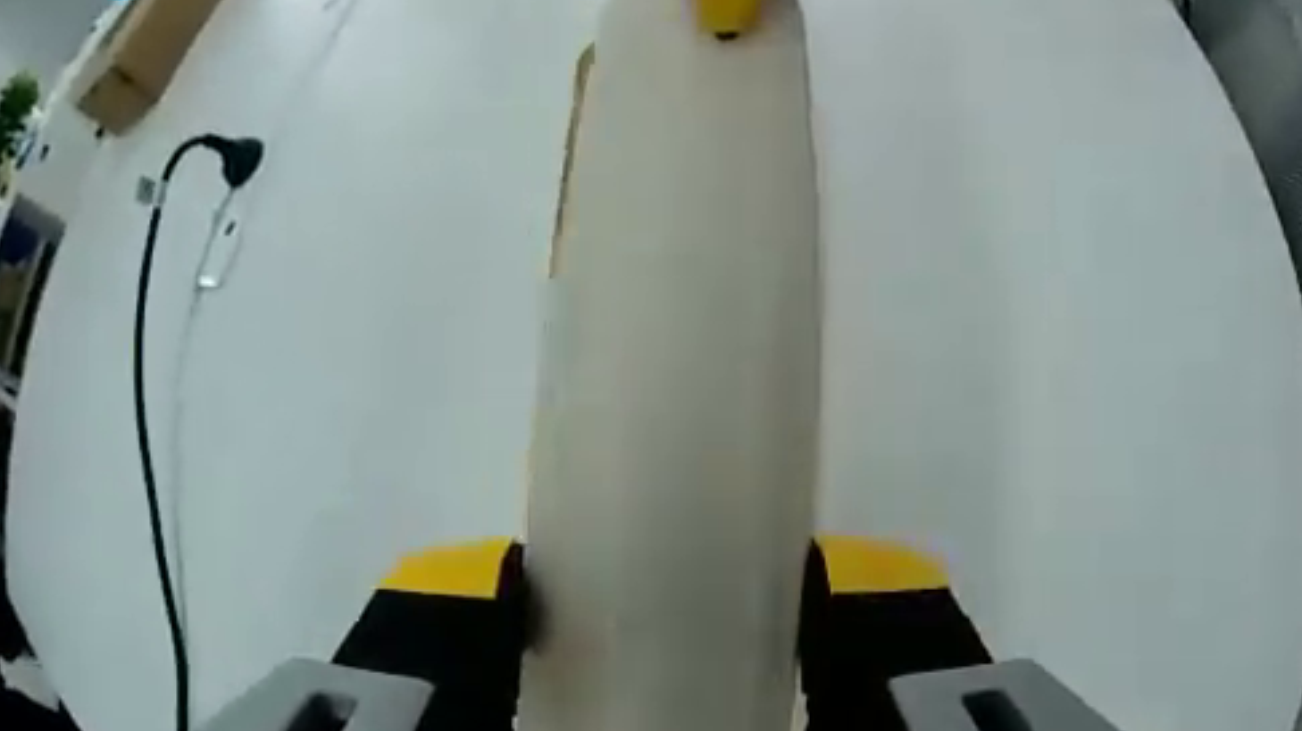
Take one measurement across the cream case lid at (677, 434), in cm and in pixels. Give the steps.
True size ≈ 5.5 cm
Edge pixels: (533, 424), (819, 445)
Apparent size = √((819 − 533)² + (445 − 424)²) = 287 px
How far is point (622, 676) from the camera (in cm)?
8.4
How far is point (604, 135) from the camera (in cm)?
12.2
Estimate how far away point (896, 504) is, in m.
0.155
